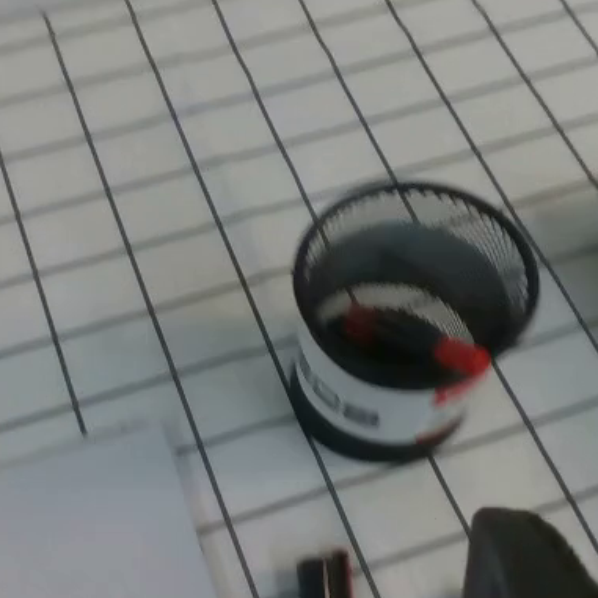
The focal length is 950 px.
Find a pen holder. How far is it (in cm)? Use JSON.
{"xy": [413, 273], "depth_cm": 41.8}
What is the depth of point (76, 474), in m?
0.42
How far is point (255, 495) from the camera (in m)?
0.41
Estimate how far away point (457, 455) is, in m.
0.42
